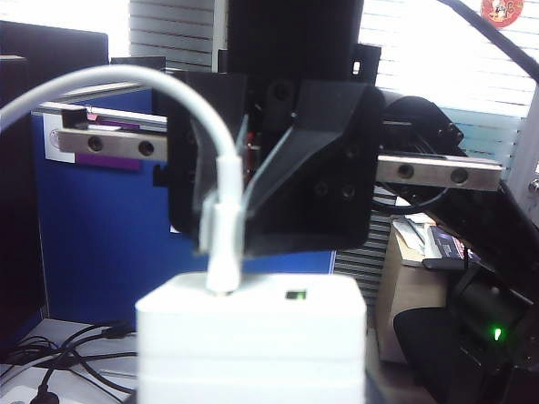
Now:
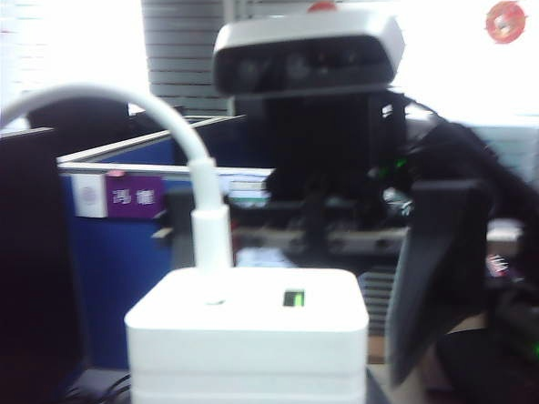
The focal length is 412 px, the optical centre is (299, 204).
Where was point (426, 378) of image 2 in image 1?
[381, 350]
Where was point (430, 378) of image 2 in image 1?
[385, 350]
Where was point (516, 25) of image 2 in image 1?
[513, 9]
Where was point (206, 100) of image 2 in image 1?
[189, 53]
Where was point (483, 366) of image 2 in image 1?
[439, 342]
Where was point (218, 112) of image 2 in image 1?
[202, 67]
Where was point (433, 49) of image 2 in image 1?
[427, 26]
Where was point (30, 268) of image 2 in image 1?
out of view
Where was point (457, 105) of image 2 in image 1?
[444, 86]
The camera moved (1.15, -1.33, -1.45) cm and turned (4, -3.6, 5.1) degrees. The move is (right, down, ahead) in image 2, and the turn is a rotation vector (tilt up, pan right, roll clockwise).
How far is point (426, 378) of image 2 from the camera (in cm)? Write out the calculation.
In image 1: (381, 350)
Lens distortion: small
Without the rotation = (381, 350) rotated by (-4, 3.6, -5.1) degrees = (426, 376)
Shift in y = 376 − 378 = -2 px, too small to triangulate
Depth ≈ 204.0 cm
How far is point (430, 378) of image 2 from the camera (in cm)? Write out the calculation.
In image 1: (385, 350)
Lens distortion: small
Without the rotation = (385, 350) rotated by (-4, 3.6, -5.1) degrees = (430, 376)
Shift in y = 376 − 378 = -2 px, too small to triangulate
Depth ≈ 203.0 cm
